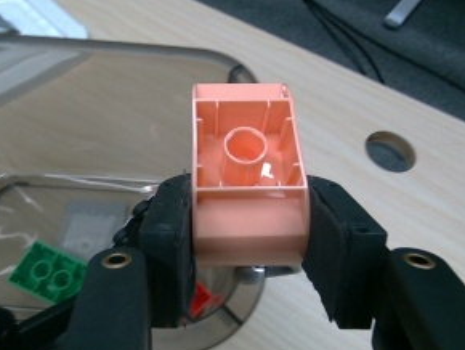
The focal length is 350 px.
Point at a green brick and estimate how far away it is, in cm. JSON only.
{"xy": [48, 273], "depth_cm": 23.6}
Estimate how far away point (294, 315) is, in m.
0.26
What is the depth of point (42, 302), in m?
0.25
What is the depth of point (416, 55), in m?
1.43
